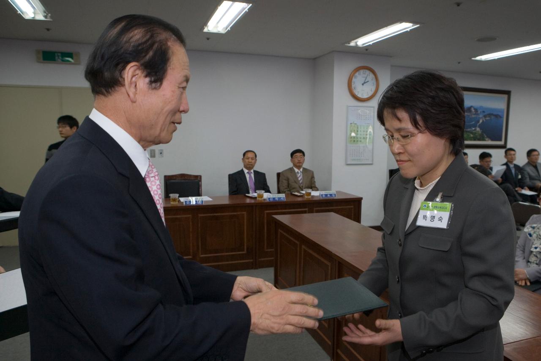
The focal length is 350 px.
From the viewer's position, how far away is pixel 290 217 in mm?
3502

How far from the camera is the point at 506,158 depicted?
290 inches

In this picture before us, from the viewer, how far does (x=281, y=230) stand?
3484mm

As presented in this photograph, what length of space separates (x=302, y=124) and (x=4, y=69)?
485 centimetres

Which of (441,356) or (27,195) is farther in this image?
(441,356)

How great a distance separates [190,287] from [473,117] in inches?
336

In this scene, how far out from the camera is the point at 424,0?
3.68 m

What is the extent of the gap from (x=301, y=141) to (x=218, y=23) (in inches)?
109

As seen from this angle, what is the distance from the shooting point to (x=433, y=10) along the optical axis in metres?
3.97

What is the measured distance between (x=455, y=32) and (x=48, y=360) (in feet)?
18.4

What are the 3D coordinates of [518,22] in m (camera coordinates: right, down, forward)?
(3.11, -1.98, 4.37)

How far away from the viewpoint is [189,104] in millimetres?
5855

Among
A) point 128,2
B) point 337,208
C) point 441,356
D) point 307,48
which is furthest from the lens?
point 307,48

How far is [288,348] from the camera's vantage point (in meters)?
2.76

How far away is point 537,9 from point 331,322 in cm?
413

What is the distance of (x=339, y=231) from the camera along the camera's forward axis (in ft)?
9.57

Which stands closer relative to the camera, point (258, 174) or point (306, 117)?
point (258, 174)

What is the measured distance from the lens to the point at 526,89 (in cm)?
849

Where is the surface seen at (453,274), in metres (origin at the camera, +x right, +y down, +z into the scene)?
(0.57, 0.30, 1.10)

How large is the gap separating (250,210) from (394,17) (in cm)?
293

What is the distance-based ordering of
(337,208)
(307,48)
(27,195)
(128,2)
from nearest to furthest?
(27,195), (128,2), (337,208), (307,48)

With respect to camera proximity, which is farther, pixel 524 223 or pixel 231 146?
pixel 231 146

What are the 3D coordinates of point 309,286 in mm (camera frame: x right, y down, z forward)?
(144, 390, 1283)
